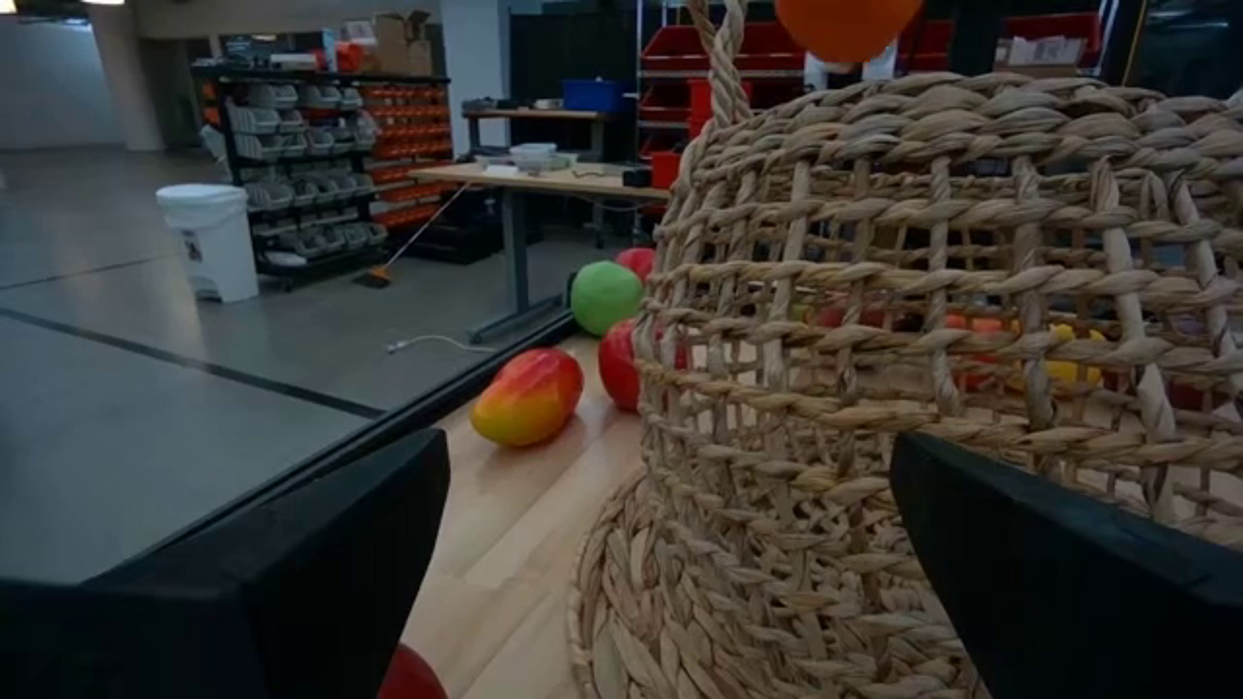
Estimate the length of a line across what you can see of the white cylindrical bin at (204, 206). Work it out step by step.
True size: about 51.5 cm
Opposite edges: (199, 186), (214, 296)
Size in the image = sqrt((214 - 199)^2 + (296 - 186)^2) = 111 px
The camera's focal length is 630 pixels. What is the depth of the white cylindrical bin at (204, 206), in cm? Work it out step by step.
Distance = focal length * true size / size in the image = 630 * 51.5 / 111 = 292.3 cm
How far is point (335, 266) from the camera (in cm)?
354.4
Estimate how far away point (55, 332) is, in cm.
269.4
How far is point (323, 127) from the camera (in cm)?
341.1
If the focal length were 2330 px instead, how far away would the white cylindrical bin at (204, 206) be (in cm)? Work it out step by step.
Distance = focal length * true size / size in the image = 2330 * 51.5 / 111 = 1081.0 cm
